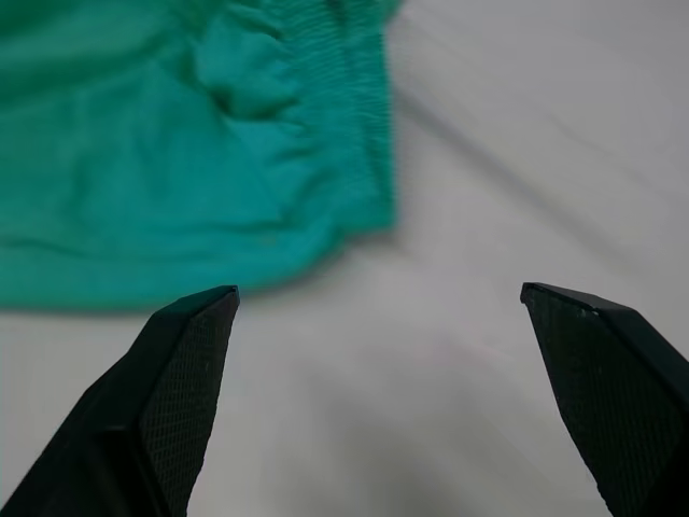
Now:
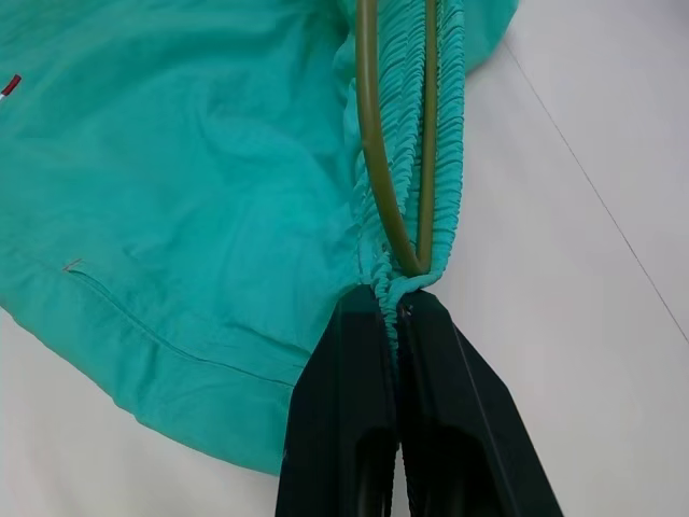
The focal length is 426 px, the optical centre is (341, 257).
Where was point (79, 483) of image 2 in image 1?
out of view
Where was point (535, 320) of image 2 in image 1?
[615, 276]
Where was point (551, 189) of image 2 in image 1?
[561, 137]
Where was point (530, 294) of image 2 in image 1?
[595, 251]
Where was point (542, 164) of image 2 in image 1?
[539, 118]
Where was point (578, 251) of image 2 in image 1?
[621, 187]
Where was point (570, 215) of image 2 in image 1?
[593, 156]
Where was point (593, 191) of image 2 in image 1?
[604, 123]
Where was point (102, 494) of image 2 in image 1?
out of view
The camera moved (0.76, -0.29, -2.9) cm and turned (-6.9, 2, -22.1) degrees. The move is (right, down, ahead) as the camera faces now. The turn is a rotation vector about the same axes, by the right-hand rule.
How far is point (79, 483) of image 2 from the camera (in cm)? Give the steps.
In image 1: out of view, so can't triangulate
Depth ≈ 16.4 cm
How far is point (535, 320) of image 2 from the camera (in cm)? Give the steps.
In image 1: (615, 276)
Lens distortion: small
Corrected for the turn = (615, 276) rotated by (6.9, -2, 22.1) degrees = (575, 322)
Disparity in x = 575 − 535 = 40 px
Pixels from centre = 575 − 341 = 234 px
Depth = (focal length × move right − pixels from centre × move ahead) ÷ disparity = (426 × 0.76 − 234 × (-2.9)) ÷ 40 = (323.76 − (-678.6)) ÷ 40 = 1002.36 ÷ 40 = 25.1 cm
